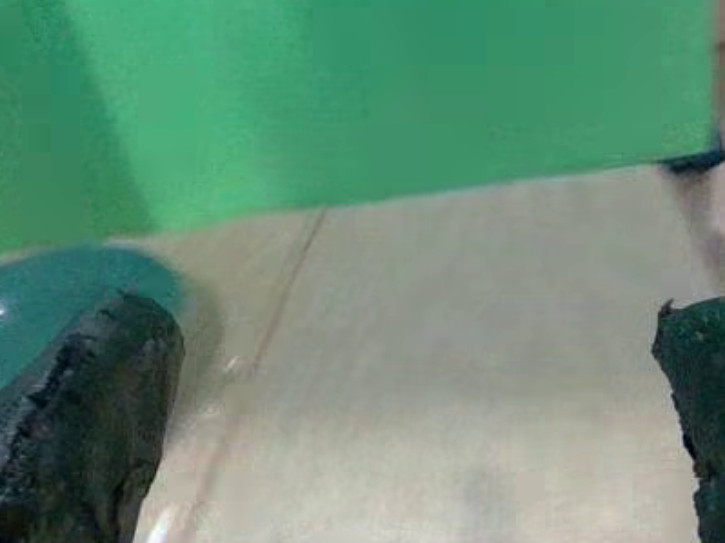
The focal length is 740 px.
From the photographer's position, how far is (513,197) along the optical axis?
1.481 ft

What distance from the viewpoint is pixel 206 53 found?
17.93 inches

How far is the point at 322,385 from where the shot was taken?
0.350 m

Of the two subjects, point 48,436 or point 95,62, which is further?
point 95,62

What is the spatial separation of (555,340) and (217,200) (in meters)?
0.267

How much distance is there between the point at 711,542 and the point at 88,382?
0.073 metres

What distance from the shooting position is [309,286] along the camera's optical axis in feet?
1.395

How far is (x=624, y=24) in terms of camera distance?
0.398 metres

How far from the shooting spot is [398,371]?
34.5 cm

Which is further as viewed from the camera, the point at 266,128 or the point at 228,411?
the point at 266,128

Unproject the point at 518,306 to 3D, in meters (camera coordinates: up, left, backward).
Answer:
(-0.017, -0.077, -0.365)

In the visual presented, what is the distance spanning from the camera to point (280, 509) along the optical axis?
0.955 feet

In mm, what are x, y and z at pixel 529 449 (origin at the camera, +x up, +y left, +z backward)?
(-68, -64, -283)

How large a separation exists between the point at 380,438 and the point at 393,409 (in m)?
0.017

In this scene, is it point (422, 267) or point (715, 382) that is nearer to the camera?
point (715, 382)

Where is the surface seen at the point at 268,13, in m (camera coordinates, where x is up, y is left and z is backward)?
(0.152, 0.056, -0.434)

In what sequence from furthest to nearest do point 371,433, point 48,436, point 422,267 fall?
point 422,267
point 371,433
point 48,436

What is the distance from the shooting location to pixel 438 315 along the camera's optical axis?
0.373 m

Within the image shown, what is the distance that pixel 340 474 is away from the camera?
0.978 ft

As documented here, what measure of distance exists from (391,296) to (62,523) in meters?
0.333

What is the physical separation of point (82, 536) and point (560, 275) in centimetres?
33.2

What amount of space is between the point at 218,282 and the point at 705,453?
0.389 meters

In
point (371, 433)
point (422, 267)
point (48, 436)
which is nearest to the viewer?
point (48, 436)
